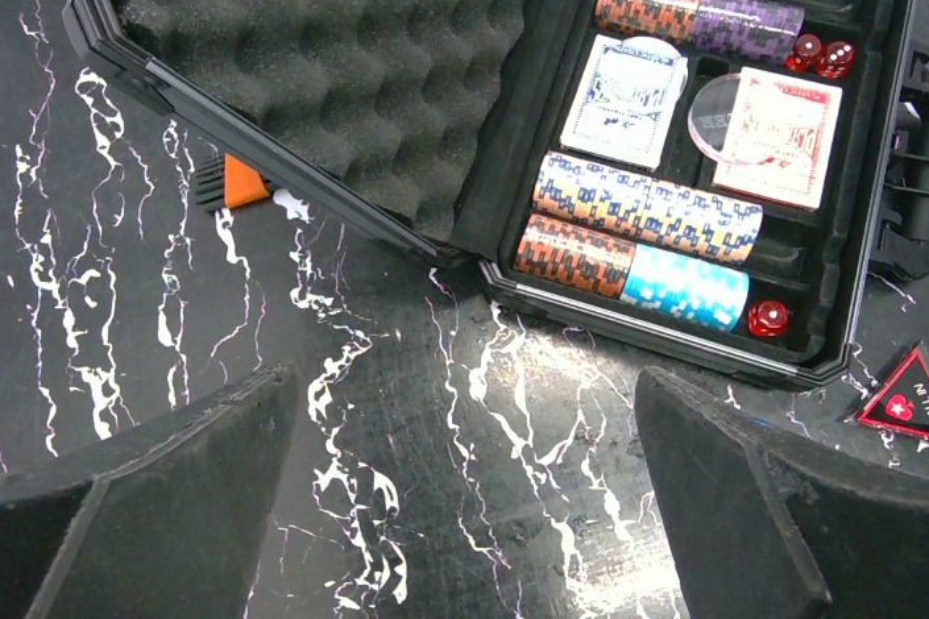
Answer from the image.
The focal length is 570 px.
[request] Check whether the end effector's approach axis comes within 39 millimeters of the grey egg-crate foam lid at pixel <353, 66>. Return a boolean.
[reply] False
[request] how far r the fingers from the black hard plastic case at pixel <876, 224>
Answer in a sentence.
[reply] It measures 308 millimeters.
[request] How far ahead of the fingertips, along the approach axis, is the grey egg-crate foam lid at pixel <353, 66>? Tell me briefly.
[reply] The grey egg-crate foam lid at pixel <353, 66>: 199 millimeters.
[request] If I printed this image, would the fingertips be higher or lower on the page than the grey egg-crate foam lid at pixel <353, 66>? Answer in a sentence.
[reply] The fingertips are lower in the image.
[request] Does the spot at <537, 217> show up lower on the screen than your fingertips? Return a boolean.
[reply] False.
